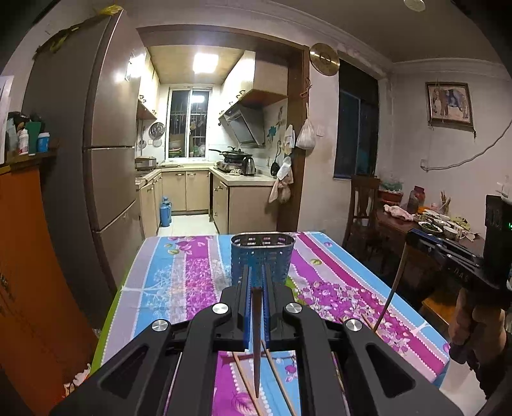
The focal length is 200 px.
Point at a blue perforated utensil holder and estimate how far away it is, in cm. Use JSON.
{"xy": [255, 250], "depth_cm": 43.8}
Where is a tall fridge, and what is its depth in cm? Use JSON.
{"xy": [98, 214], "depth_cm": 64.9}
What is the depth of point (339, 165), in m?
1.846
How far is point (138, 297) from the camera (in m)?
0.411
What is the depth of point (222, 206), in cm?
212.0
